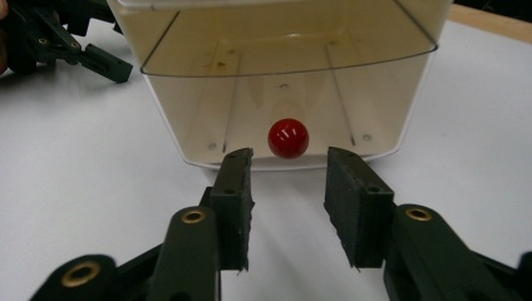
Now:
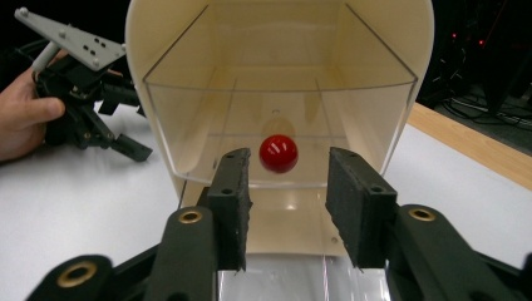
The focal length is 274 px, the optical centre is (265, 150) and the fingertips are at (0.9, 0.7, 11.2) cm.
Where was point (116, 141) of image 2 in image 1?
[83, 52]
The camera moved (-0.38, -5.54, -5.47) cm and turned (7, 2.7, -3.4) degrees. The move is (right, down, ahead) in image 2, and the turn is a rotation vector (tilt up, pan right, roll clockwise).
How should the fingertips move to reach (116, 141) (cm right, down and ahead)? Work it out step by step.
Match in image 1: (83, 52)
Lens distortion: small
With the camera's turn undone = (83, 52) rotated by (-7, -2.7, 3.4) degrees = (76, 75)
Parallax in y = 75 - 141 = -66 px
Pixels from centre = 75 - 150 = -75 px
Depth = (focal length · move down - pixels from centre · move ahead) / parallax = (274 · (-5.54) - (-75) · (-5.47)) / (-66) = (-1517.96 - 410.25) / (-66) = -1928.21 / (-66) = 29.2 cm
Right of the camera ≈ -16.1 cm
Down from the camera ≈ -1.0 cm
From the fingertips = (right, down, depth) - fingertips = (-16.1, -1.0, 29.2) - (0.9, 0.7, 11.2) = (-17.0, -1.7, 18.0) cm
Between the fingers? no
